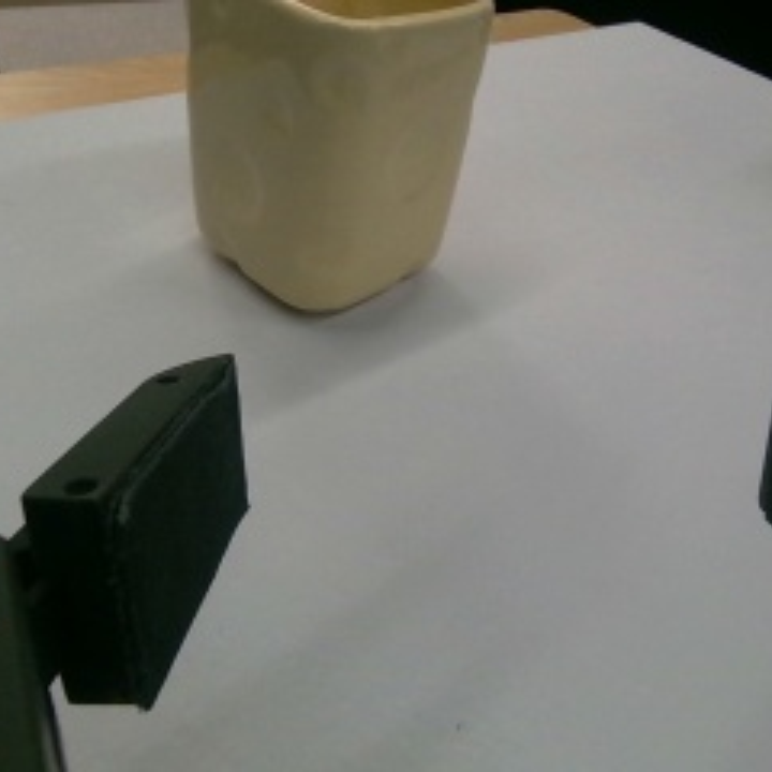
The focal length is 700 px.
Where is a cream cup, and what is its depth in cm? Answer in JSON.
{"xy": [336, 146], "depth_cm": 21.7}
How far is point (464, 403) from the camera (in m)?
0.253
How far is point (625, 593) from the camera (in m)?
0.208
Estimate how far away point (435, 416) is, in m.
0.246
